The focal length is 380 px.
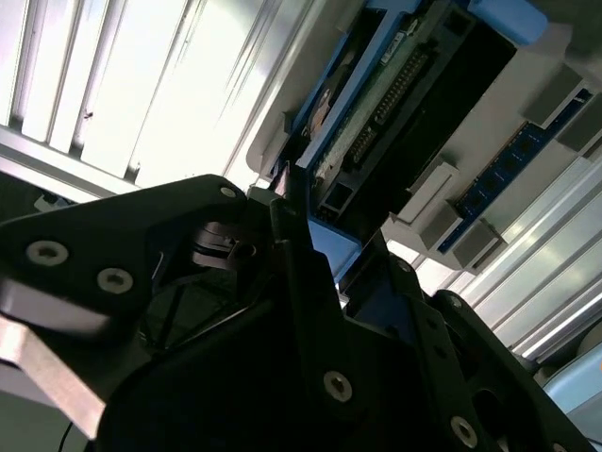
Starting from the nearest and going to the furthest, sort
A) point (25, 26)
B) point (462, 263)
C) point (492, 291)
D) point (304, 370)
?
point (304, 370)
point (25, 26)
point (462, 263)
point (492, 291)

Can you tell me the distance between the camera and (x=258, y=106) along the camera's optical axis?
25.2 centimetres

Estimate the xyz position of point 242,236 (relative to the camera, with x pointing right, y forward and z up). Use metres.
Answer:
(-0.018, 0.112, -0.003)

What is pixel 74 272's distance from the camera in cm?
6.6

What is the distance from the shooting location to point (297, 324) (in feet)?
0.24

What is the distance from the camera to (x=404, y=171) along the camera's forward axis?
0.11 m

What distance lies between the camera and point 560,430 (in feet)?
0.27

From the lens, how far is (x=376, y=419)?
0.07 m

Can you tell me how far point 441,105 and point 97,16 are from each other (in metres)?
0.22

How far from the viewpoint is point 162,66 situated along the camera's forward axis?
0.780ft

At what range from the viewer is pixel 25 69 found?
0.775 ft

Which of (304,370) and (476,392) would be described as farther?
(476,392)

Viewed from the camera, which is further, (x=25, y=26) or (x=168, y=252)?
(x=25, y=26)

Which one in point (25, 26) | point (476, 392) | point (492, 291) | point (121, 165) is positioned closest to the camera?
point (476, 392)

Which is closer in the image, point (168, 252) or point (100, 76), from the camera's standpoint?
point (168, 252)

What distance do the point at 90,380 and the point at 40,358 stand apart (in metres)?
0.01

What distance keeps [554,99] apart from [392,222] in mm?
131

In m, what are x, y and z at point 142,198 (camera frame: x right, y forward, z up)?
(-0.040, 0.093, 0.007)

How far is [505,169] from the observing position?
25.5 centimetres

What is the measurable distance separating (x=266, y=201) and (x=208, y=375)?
0.07 meters

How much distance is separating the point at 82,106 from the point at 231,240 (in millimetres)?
207

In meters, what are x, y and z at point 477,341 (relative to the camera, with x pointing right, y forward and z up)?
(0.050, 0.105, -0.033)

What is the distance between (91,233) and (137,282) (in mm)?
16
